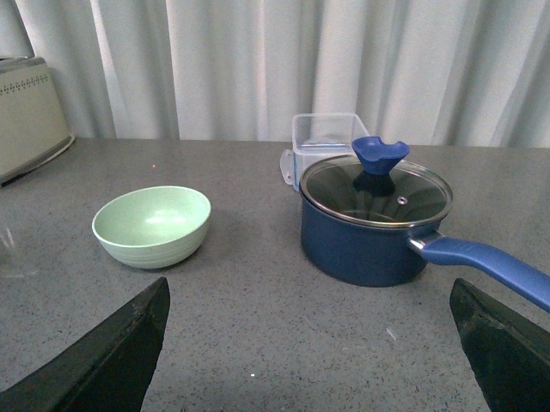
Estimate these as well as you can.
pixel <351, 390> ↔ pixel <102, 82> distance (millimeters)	755
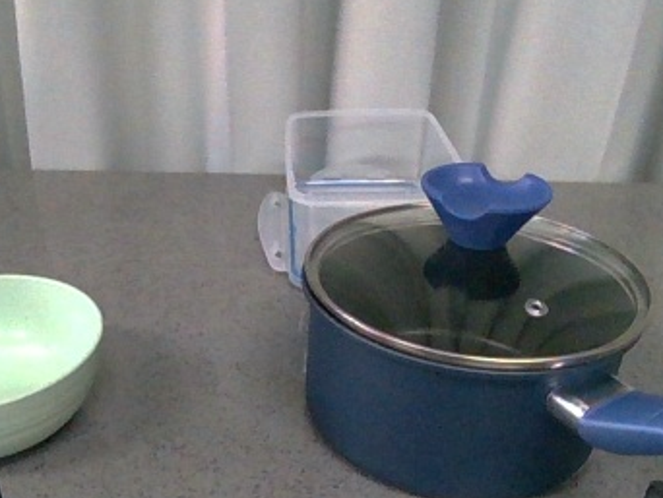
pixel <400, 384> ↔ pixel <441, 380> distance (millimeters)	19
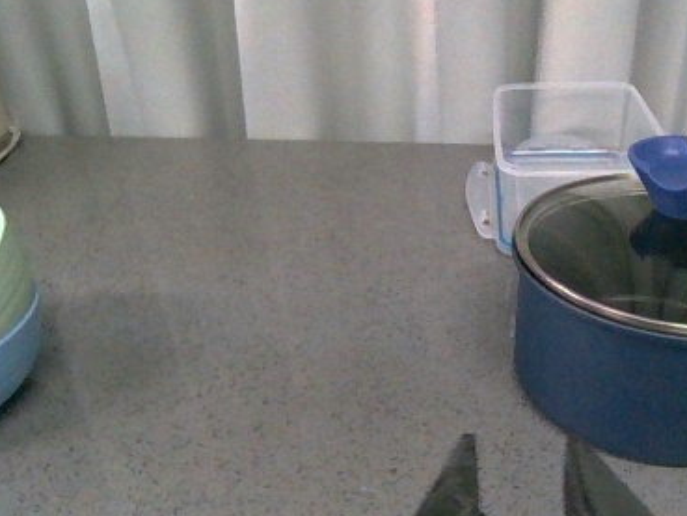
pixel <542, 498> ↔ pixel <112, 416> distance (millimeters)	234
